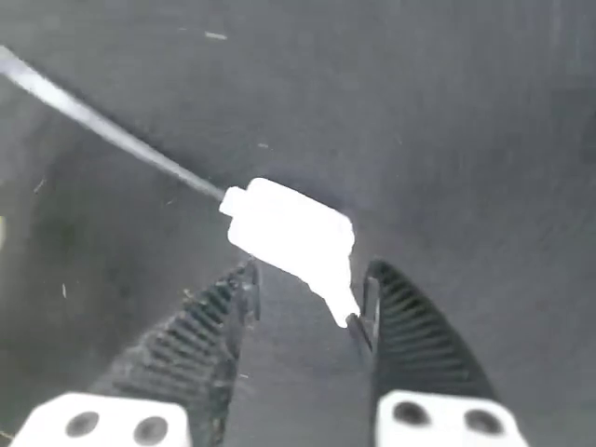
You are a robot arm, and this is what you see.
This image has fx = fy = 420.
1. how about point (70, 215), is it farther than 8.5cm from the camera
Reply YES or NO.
YES
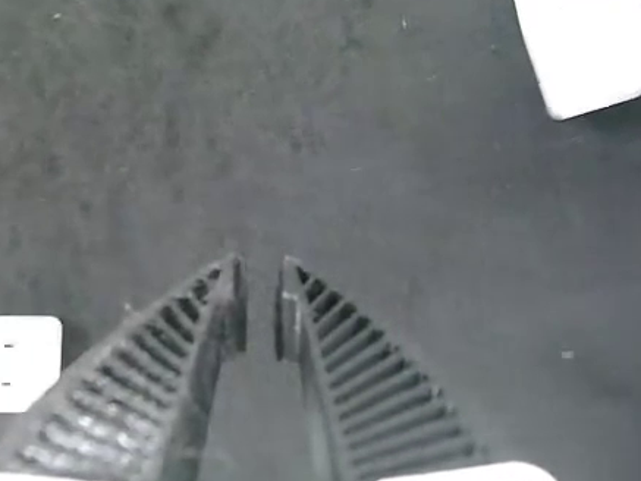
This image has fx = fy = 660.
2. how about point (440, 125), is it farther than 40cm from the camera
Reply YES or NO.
NO
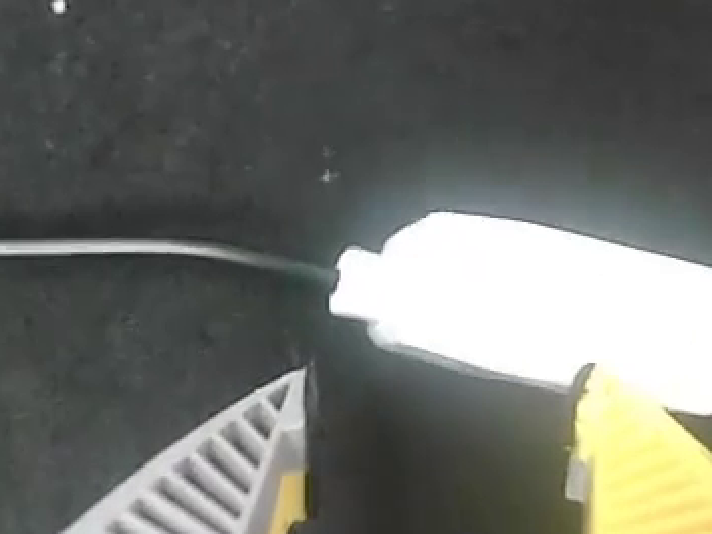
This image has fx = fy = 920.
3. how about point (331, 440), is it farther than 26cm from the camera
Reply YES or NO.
NO
